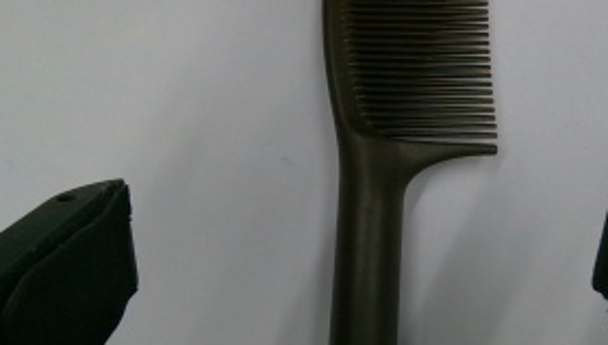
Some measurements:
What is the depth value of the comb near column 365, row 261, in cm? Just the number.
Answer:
13.1
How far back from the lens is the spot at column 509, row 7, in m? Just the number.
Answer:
0.146
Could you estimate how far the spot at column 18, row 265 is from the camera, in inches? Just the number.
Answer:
2.5
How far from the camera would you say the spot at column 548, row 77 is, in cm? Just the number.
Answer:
13.9
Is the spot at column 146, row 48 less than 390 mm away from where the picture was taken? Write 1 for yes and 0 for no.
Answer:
1
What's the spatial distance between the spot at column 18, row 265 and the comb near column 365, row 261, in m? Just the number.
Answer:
0.087
